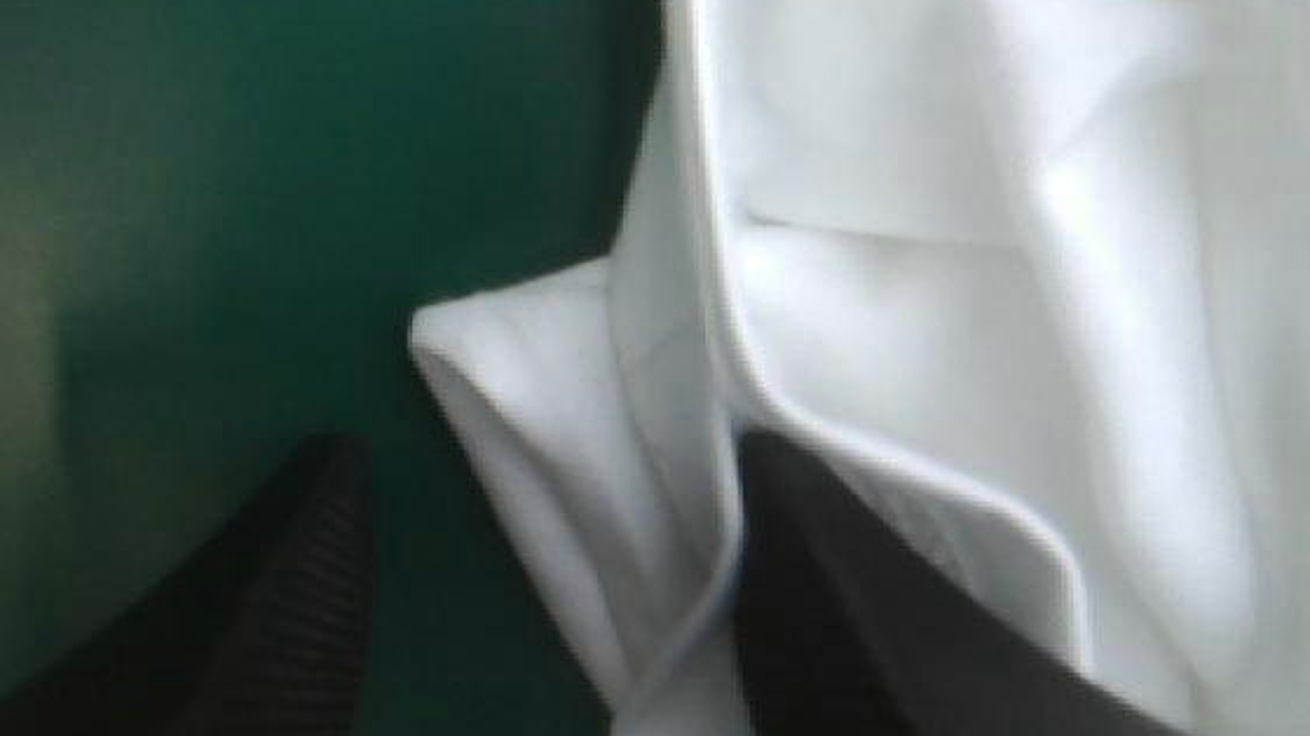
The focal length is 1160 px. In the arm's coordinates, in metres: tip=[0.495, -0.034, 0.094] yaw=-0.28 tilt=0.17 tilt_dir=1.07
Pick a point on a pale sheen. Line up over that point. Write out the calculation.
Pale sheen: at (24, 270)
Spot straight below the gripper: (566, 516)
Error right in the picture ≈ -0.054 m
Error up in the picture ≈ 0.027 m
Picture right, in the arm's axes = (cos(yaw), sin(yaw)) = (cos(-0.28), sin(-0.28)) = (0.961, -0.276)
Picture up, in the arm's axes = (-sin(yaw), cos(yaw)) = (0.276, 0.961)
Move = error right × picture right + error up × picture up = -0.054 × (0.961, -0.276) + 0.027 × (0.276, 0.961) = (-0.044, 0.041) m
New position = tip + move = (0.495, -0.034) + (-0.044, 0.041) = (0.451, 0.007) m
Length of the move = √((-0.044)² + 0.041²) = 0.060 m
Lined up before the move (within 0.02 m)? 0.060 ≥ 0.02, so no
